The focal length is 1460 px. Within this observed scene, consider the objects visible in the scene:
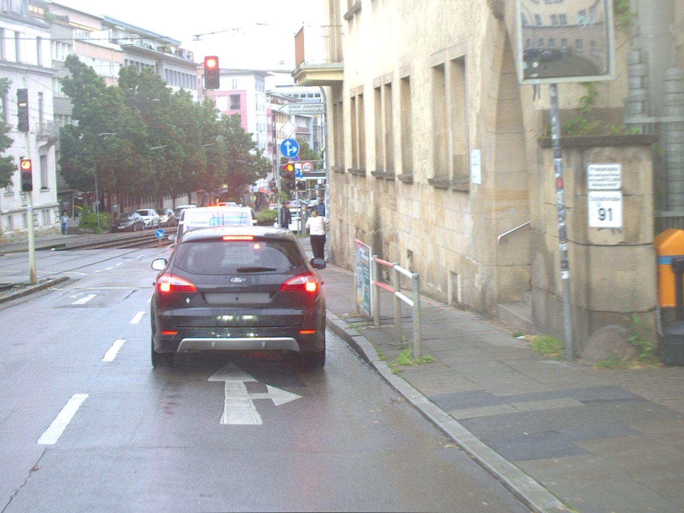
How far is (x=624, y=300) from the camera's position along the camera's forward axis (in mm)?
13814

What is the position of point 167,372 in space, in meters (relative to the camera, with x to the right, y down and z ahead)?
(-1.74, 1.16, 14.60)

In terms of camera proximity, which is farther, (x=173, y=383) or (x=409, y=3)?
(x=409, y=3)

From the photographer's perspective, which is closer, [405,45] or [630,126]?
[630,126]

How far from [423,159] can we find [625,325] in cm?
1342

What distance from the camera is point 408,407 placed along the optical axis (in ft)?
41.9

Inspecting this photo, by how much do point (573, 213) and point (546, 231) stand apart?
2.10 metres

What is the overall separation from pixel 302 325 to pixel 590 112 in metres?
4.00

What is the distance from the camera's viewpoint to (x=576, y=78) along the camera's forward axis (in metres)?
13.7

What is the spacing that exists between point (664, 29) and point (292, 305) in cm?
463

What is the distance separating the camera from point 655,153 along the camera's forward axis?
1363 centimetres

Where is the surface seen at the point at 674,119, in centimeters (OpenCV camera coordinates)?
(332, -136, 1472)

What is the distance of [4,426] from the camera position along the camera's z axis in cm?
1115

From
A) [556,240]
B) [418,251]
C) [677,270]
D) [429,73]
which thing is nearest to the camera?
[677,270]

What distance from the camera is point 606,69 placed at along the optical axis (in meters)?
13.9

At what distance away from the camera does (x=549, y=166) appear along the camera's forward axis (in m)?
16.1

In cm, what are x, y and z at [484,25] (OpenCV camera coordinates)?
(192, -308, 1971)

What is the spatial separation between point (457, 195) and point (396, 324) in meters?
3.07

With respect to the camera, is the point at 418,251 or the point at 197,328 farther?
the point at 418,251

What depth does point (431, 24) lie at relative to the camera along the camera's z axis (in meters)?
24.2

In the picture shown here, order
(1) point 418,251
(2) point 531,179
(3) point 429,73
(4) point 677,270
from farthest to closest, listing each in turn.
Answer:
(1) point 418,251 > (3) point 429,73 > (2) point 531,179 > (4) point 677,270

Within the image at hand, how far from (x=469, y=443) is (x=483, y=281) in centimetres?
975

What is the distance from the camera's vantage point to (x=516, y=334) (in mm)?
17460
